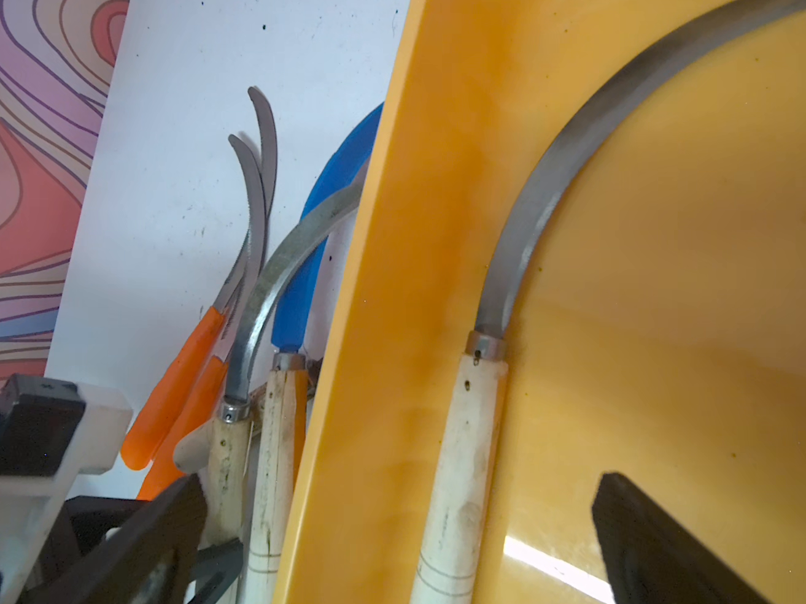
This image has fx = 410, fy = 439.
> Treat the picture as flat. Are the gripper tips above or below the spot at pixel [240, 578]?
The gripper tips appear above the spot at pixel [240, 578] in the picture.
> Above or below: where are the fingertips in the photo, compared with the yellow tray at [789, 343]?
In the photo, the fingertips are below the yellow tray at [789, 343].
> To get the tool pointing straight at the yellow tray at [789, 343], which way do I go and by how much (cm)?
To point right at the yellow tray at [789, 343], I need to shift 11.9 cm right and 1.0 cm up.
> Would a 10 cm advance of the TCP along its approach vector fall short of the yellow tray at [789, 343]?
no
